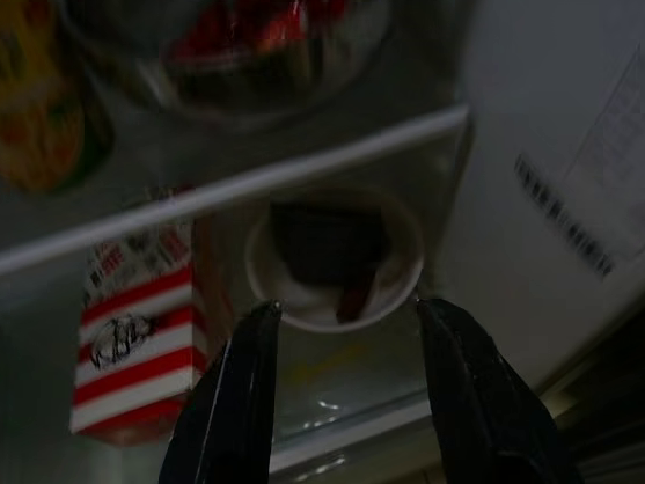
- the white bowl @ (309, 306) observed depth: 0.446 m
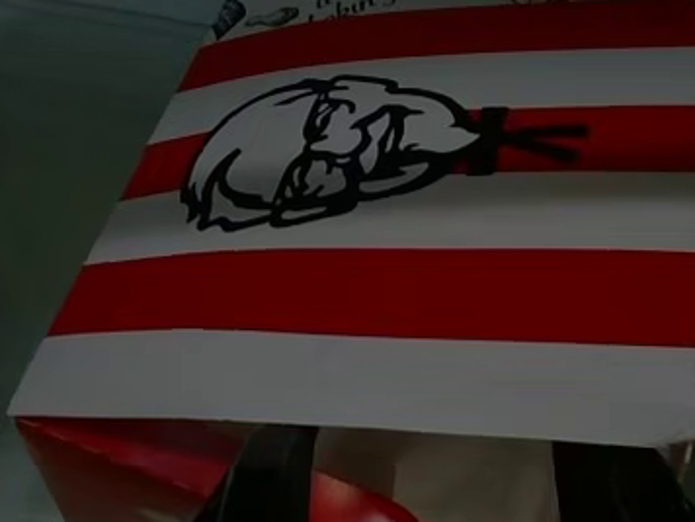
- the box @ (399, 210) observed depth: 0.119 m
